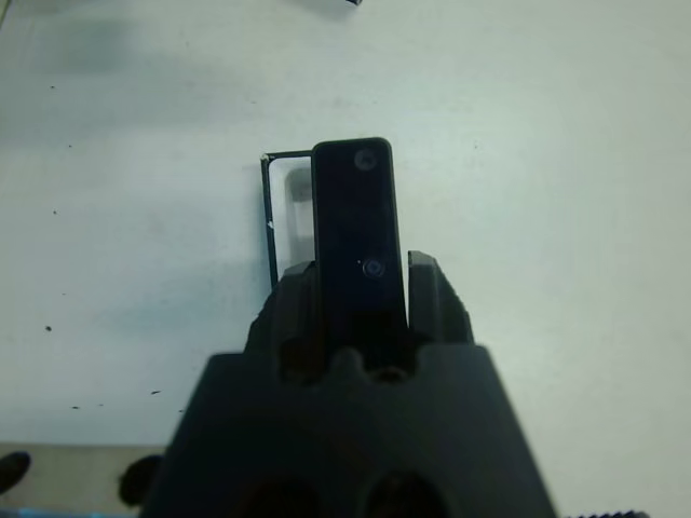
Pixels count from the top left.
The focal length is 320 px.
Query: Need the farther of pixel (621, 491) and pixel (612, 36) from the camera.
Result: pixel (612, 36)
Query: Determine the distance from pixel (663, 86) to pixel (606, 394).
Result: 18.5 centimetres
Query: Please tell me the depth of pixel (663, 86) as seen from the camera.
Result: 18.5 centimetres
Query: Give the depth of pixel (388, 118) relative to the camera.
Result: 17.0 centimetres
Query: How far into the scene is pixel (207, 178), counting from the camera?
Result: 16.0 centimetres
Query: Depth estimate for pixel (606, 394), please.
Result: 16.5 centimetres
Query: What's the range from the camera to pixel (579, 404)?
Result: 16.4 centimetres
